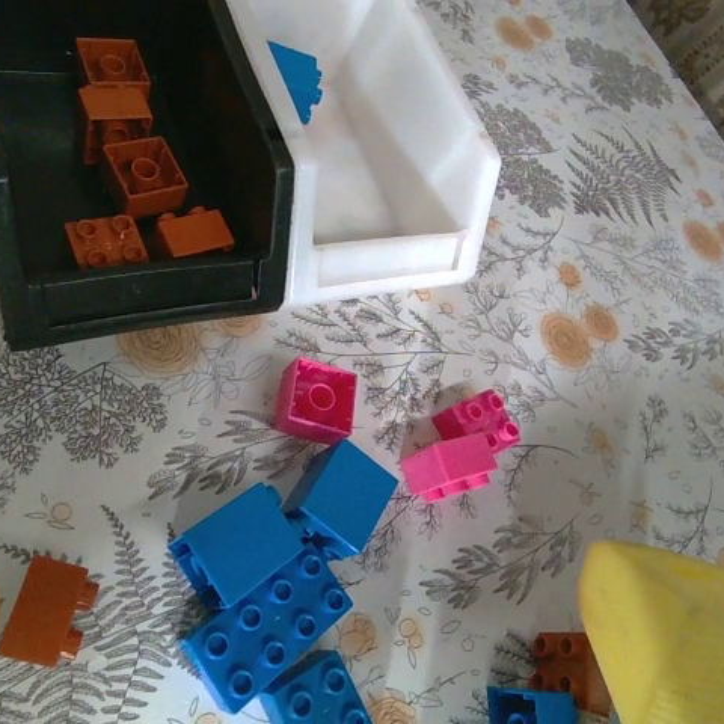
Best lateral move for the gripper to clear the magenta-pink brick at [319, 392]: left.
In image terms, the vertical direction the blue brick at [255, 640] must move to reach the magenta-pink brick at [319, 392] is up.
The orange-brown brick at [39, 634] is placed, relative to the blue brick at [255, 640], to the left in this shot.
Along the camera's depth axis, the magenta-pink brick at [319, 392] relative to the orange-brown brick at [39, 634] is farther.
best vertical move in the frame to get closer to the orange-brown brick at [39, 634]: down
